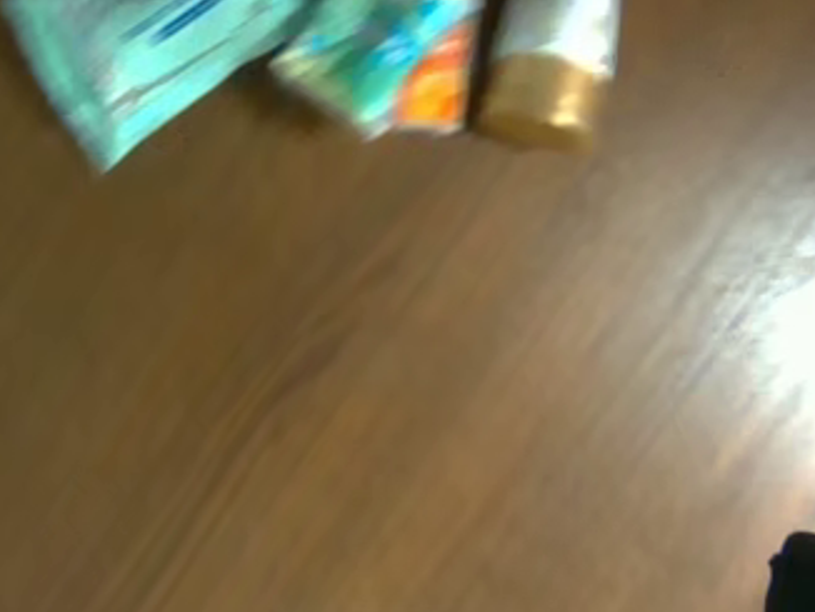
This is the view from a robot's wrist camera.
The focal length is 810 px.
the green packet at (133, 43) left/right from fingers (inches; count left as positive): 3
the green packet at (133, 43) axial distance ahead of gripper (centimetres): 27
